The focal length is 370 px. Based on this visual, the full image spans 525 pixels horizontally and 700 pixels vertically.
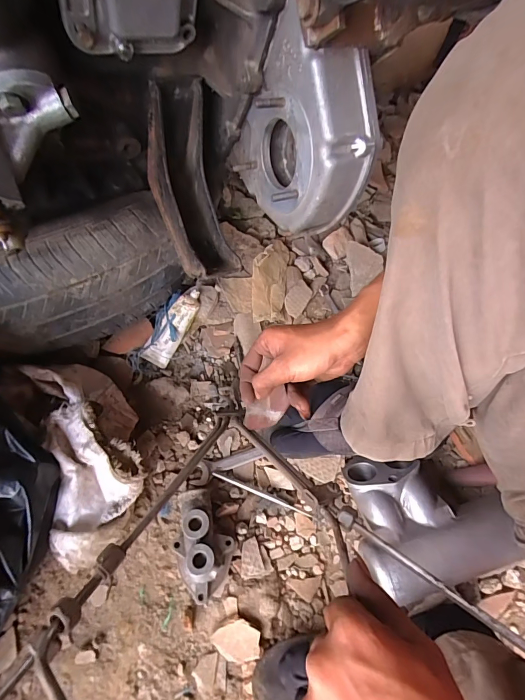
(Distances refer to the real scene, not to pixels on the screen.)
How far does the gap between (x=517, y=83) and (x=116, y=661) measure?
580 mm

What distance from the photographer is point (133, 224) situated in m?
0.466

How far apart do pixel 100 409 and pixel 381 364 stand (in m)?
0.349

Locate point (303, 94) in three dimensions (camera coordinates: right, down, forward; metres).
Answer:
(0.037, -0.227, 0.330)

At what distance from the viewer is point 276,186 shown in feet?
1.374

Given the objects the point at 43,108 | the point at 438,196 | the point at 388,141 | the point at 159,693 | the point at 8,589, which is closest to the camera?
the point at 438,196

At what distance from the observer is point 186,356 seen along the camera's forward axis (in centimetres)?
57.5

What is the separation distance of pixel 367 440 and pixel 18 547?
1.230ft

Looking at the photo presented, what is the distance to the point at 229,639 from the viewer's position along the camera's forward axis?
42.7cm

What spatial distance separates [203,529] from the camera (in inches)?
17.14

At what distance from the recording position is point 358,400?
1.133 ft

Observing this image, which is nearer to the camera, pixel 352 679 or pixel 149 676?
pixel 352 679

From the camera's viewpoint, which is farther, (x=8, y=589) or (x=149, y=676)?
(x=149, y=676)

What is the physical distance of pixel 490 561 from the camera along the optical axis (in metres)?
0.425

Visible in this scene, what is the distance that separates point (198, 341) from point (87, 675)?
42.4 cm

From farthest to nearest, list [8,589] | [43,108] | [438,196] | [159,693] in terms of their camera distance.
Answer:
[159,693]
[8,589]
[43,108]
[438,196]

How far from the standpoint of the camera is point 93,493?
1.469 feet

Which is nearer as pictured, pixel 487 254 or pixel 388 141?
pixel 487 254

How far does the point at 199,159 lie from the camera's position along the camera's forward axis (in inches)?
17.80

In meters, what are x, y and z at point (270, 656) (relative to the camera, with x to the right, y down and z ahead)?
(0.009, 0.340, 0.415)

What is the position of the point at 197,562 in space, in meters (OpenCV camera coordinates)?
(-0.073, 0.238, 0.418)

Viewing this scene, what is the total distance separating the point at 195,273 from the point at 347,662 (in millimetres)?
389

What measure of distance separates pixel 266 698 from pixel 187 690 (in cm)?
8.9
